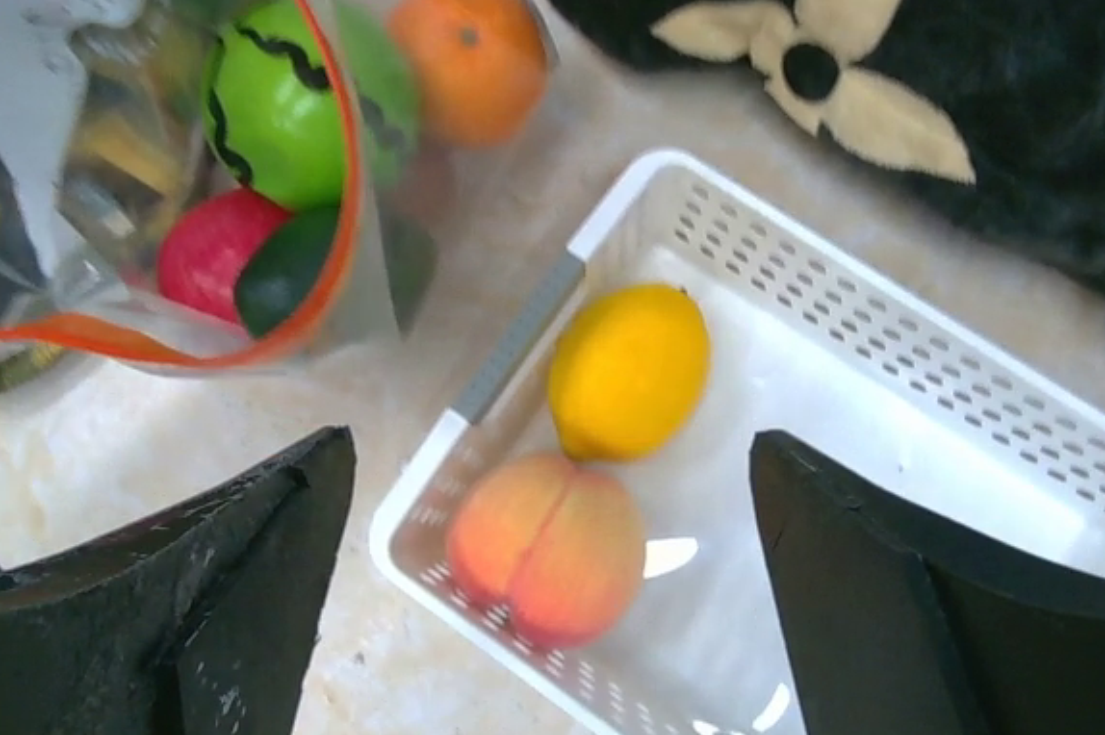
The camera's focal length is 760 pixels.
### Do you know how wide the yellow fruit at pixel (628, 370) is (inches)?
2.8 in

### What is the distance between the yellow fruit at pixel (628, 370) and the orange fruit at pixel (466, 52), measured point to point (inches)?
5.9 in

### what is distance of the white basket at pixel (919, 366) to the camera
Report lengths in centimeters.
33.9 cm

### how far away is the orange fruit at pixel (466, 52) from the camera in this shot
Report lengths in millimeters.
317 mm

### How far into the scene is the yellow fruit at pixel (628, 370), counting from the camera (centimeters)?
31.7 cm

